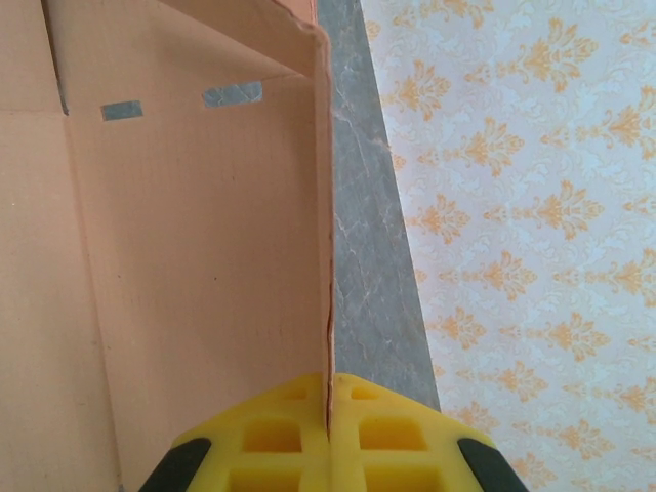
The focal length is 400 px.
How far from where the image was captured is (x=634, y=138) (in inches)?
13.46

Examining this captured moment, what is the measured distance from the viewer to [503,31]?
1.184 feet

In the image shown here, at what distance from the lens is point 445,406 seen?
556 mm

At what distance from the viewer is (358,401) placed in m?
0.08

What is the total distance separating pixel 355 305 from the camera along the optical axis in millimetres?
365

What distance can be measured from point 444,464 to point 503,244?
1.358 feet

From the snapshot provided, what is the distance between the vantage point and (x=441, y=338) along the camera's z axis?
0.52 meters

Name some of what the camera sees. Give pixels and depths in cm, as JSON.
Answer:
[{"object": "walls", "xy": [534, 204], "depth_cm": 40.2}]

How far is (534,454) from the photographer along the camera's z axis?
20.22 inches

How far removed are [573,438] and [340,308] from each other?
14.16 inches

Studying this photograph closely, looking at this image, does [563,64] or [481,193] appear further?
[481,193]

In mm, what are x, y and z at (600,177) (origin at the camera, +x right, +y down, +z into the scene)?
(246, -60, 365)

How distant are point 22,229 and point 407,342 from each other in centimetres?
39.0

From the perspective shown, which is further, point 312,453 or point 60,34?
point 60,34

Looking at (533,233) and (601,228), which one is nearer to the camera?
(601,228)

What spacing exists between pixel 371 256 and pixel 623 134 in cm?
24.5

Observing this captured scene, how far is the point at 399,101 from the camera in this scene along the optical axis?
1.420 feet

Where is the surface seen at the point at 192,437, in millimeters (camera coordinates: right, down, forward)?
(-23, 32, 65)
